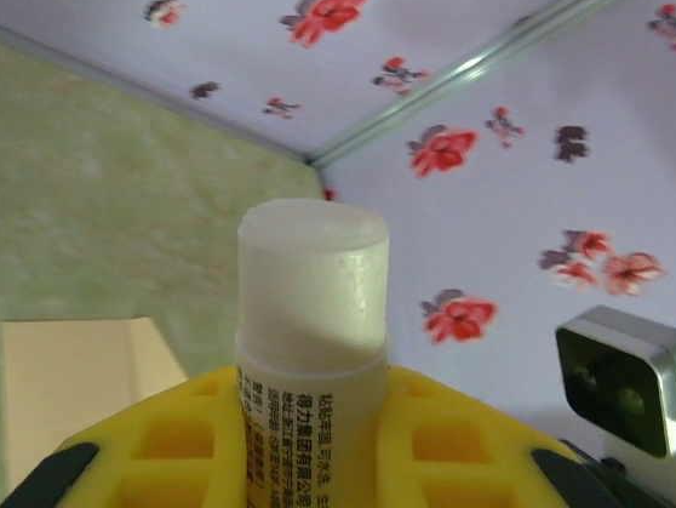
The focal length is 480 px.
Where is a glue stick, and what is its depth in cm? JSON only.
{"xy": [311, 357], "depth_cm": 6.8}
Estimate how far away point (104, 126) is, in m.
0.509
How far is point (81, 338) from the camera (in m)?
0.386
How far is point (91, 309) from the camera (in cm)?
40.5
